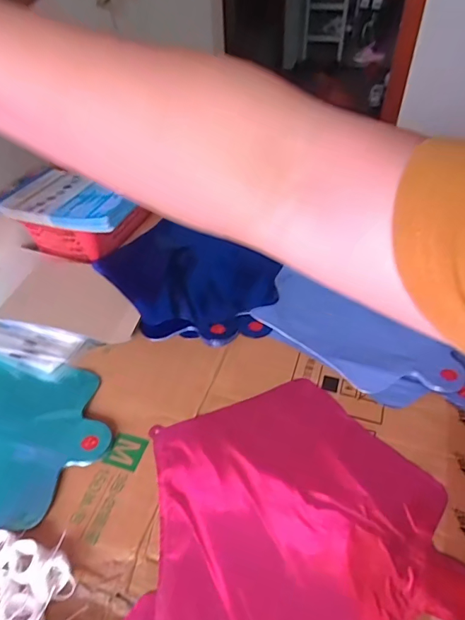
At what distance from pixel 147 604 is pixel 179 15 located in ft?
3.633

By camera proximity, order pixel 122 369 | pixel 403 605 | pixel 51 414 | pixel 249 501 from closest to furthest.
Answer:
pixel 403 605
pixel 249 501
pixel 51 414
pixel 122 369

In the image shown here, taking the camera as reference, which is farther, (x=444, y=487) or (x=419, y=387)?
(x=419, y=387)

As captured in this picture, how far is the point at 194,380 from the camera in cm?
43.1

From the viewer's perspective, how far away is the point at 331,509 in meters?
0.341

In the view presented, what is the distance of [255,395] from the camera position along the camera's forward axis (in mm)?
417

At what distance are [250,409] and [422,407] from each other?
0.547 feet

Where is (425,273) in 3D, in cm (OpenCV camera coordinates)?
(8.8, -1.6, 20.1)

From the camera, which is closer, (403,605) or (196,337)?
(403,605)

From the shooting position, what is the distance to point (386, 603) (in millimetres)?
292

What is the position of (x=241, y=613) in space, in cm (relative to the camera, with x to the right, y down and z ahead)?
(0.6, 21.8, 28.6)

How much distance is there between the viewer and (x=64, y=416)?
400mm

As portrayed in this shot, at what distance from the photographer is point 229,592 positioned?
29.6cm

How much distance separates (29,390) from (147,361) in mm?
125

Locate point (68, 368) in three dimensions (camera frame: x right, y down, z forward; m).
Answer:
(-0.174, 0.064, 0.442)

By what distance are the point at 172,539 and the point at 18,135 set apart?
11.74 inches

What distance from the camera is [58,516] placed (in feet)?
1.094

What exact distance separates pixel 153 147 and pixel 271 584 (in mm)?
308

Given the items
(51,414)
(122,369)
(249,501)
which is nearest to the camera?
(249,501)

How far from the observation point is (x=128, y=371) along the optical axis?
440mm

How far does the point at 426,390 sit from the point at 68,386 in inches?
14.21

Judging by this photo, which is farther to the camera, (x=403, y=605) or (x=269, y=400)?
(x=269, y=400)

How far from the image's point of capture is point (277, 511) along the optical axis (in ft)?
1.124
